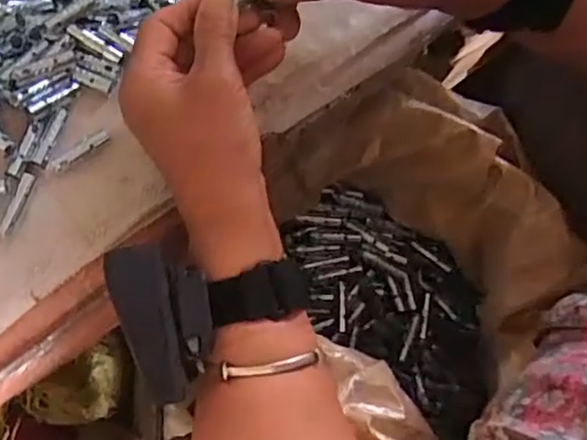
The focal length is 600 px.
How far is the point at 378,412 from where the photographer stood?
366 mm

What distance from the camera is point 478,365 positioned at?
56.1 centimetres

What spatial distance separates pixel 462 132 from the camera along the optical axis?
17.59 inches

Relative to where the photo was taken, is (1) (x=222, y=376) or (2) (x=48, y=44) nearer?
(1) (x=222, y=376)

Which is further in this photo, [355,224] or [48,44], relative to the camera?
[355,224]

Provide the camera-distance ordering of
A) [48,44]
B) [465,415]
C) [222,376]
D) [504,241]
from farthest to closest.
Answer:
[465,415], [504,241], [48,44], [222,376]

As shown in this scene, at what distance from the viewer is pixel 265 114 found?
375 millimetres

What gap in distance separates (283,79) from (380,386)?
0.620 feet

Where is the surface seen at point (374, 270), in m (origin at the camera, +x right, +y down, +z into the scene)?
(0.062, 0.039, 0.540)

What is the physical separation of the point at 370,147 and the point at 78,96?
0.233 m

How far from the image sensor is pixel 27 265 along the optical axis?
314mm

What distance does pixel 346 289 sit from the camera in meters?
0.540

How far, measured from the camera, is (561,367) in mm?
322

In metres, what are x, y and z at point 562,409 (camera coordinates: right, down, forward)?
(0.108, 0.078, 0.300)

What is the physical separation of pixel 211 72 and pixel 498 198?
0.250 meters

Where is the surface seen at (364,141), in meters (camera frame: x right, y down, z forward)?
(0.051, -0.062, 0.482)

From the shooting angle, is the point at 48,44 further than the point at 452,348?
No

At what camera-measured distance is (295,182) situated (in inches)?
15.46

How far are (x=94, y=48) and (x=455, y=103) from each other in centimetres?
28.5

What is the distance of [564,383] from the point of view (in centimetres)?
30.8

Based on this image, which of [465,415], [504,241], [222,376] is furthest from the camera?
[465,415]

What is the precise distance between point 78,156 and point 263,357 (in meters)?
0.157

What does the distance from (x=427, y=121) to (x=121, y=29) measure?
22.7 centimetres
